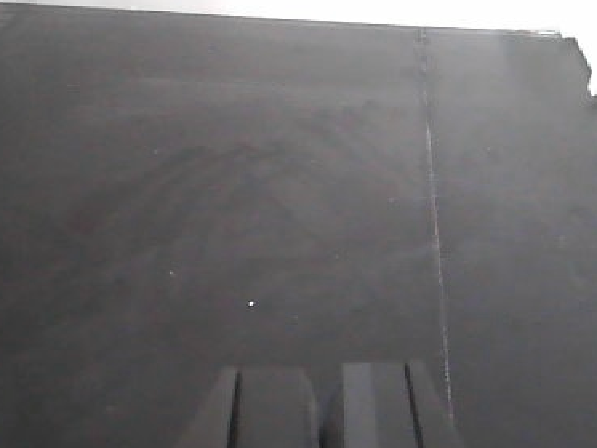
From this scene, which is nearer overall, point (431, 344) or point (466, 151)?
point (431, 344)

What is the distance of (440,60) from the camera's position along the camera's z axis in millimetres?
671

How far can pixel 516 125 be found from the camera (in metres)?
0.563

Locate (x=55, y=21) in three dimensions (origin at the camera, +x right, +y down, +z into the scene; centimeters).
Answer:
(-22.4, -18.7, 73.6)

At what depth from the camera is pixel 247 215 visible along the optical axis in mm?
455

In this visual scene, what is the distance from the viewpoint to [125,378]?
34.1 centimetres

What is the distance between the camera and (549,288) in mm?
398

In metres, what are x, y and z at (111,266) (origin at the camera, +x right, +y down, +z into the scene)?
(-0.097, 0.022, 0.410)

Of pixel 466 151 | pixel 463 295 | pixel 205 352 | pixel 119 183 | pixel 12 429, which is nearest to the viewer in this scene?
pixel 12 429

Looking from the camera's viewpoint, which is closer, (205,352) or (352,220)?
(205,352)

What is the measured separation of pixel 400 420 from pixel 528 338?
29.1 cm

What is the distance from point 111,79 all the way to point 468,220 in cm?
32.0

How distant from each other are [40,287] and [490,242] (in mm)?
239

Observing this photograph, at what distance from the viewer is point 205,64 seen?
65.1cm

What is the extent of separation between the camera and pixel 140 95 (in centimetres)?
59.8

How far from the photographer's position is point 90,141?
20.90 inches

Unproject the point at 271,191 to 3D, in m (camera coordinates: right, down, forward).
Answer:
(-0.016, -0.020, 0.479)

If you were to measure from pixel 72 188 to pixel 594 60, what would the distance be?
405 millimetres

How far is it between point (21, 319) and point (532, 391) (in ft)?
0.771

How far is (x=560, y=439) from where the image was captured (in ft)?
1.029

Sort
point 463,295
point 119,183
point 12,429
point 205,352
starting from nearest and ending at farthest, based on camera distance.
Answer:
1. point 12,429
2. point 205,352
3. point 463,295
4. point 119,183

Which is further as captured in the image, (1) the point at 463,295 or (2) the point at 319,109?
(2) the point at 319,109

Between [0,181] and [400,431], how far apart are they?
1.446ft
